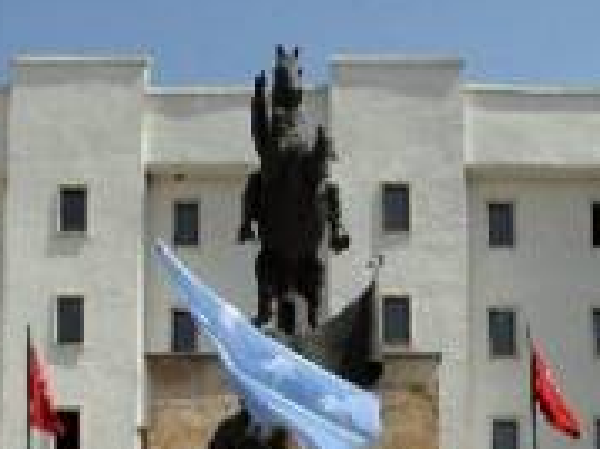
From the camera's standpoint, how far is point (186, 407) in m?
23.4

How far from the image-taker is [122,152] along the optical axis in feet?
163

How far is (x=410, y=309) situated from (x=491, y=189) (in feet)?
13.9

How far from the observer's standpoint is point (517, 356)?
49637mm

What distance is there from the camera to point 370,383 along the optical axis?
19.8m

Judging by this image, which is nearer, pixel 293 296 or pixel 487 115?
pixel 293 296

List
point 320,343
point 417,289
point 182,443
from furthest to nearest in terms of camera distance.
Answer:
point 417,289
point 182,443
point 320,343

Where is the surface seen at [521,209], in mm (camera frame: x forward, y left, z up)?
(50890, -5681, 384)

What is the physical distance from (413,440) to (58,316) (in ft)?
83.5

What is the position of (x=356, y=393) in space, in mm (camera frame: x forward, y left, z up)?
(14062, -406, -1204)

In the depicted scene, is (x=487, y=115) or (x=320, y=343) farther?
(x=487, y=115)

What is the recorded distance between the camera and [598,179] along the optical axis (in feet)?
167

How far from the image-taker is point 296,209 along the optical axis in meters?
20.8

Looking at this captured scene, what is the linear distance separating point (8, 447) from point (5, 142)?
8035 millimetres

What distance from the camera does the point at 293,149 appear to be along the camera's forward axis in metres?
21.0

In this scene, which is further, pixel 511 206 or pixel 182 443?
pixel 511 206

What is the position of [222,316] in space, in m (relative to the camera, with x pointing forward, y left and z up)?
(14.14, 0.55, -0.66)

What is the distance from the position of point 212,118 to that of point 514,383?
10.1 metres

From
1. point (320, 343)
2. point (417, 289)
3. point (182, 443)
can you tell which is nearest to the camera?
point (320, 343)

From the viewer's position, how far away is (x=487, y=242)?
50.5 meters

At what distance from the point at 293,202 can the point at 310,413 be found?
280 inches

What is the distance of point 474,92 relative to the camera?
50.7 meters

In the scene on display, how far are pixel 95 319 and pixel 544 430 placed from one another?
11.4 m
